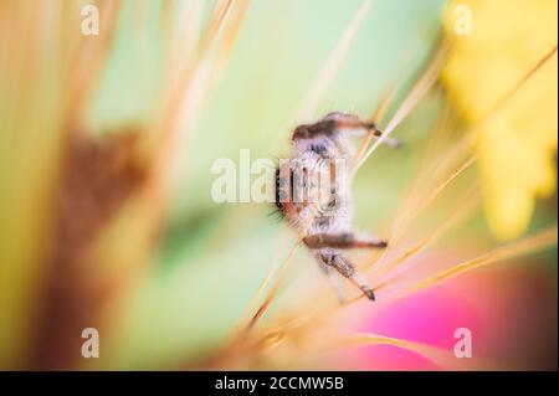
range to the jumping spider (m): 0.059
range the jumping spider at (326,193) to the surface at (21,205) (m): 0.017
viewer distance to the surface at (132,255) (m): 0.058
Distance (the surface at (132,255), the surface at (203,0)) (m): 0.014
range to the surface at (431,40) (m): 0.059
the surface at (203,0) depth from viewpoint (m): 0.058
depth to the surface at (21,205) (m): 0.058
